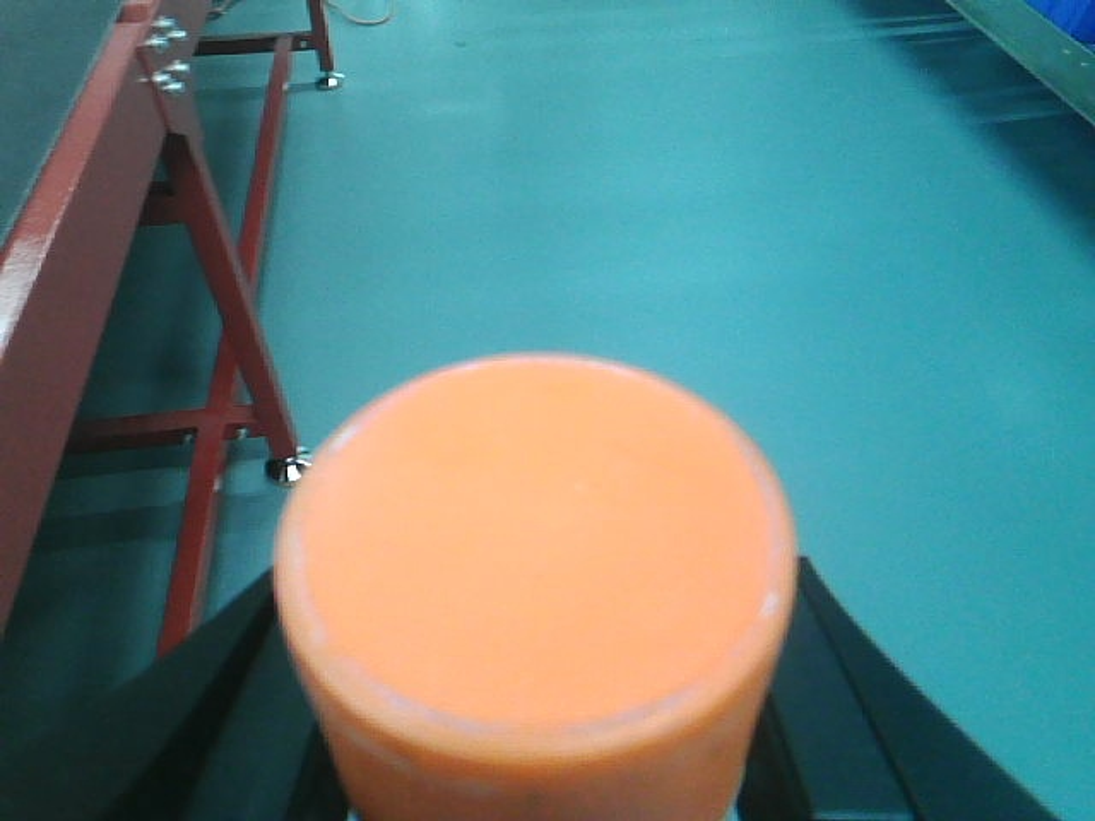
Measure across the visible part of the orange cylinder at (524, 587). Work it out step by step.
True size ≈ 5.3 cm
Endpoints: (274, 587), (794, 587)
Size in pixels = 794 − 274 = 520 px
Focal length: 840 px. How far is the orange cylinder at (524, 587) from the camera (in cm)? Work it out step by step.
Distance = focal length × true size / size in pixels = 840 × 5.3 / 520 = 8.6 cm
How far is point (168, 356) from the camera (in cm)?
155.0
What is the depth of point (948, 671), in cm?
116.3
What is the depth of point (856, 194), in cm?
187.9
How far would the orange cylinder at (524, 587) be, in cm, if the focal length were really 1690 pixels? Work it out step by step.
Distance = focal length × true size / size in pixels = 1690 × 5.3 / 520 = 17.2 cm
